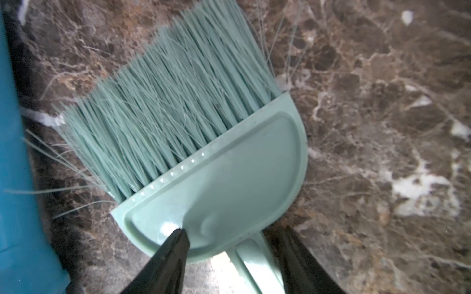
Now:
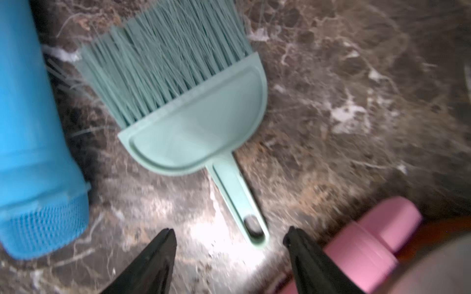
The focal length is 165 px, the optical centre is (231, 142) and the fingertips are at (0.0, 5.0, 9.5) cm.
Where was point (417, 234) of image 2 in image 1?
out of view
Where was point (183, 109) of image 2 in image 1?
[191, 175]
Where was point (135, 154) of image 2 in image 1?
[132, 235]
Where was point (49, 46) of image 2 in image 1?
[33, 110]
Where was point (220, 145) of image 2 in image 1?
[244, 222]
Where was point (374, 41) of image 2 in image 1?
[456, 81]
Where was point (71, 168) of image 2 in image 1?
[47, 261]
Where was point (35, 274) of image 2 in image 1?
out of view
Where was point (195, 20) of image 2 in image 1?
[201, 60]
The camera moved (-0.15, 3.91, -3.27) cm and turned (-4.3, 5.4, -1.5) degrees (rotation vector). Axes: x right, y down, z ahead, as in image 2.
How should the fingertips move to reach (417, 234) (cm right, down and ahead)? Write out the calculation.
Same point in image 1: out of view, so can't triangulate
Depth ≈ 11.9 cm
Right of the camera ≈ 13.4 cm
Down from the camera ≈ 6.3 cm
Offset = (right, down, depth) − fingertips = (13.4, 6.3, 11.9) − (0.0, 5.0, 9.5) = (13.4, 1.3, 2.4) cm
Between the fingers? no
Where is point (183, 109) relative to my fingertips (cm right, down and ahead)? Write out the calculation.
Same point in image 1: (191, 175)
Lens distortion: small
Corrected for the turn = (191, 175) rotated by (4.3, -5.4, 1.5) degrees = (174, 162)
Disparity in y = 162 − 109 = 53 px
Pixels from centre = 162 − 142 = 20 px
Depth = (focal length × move down − pixels from centre × move ahead) / disparity = (165 × 3.91 − 20 × (-3.27)) / 53 = (645.15 − (-65.4)) / 53 = 710.55 / 53 = 13.4 cm
Right of the camera ≈ -3.9 cm
Down from the camera ≈ -2.5 cm
Offset = (right, down, depth) − fingertips = (-3.9, -2.5, 13.4) − (0.0, 5.0, 9.5) = (-3.9, -7.5, 3.9) cm
Between the fingers? no
